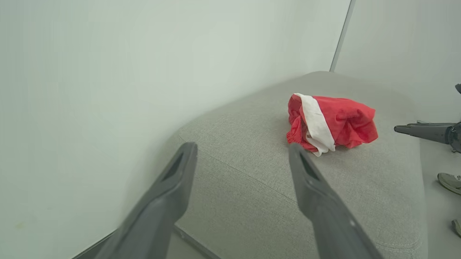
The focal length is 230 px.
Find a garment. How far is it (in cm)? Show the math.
Position in the image: (330, 122)
Edges: (329, 150), (335, 97)
Size in the image = √((335 - 329)² + (150 - 97)²) = 53 px
True size ≈ 10.2 cm
Distance = focal length · true size / size in the image = 230 · 10.2 / 53 = 44.3 cm
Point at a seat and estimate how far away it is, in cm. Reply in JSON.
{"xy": [268, 183], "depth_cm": 41.4}
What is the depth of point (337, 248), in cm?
8.1
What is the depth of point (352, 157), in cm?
47.2
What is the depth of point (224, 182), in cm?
43.8
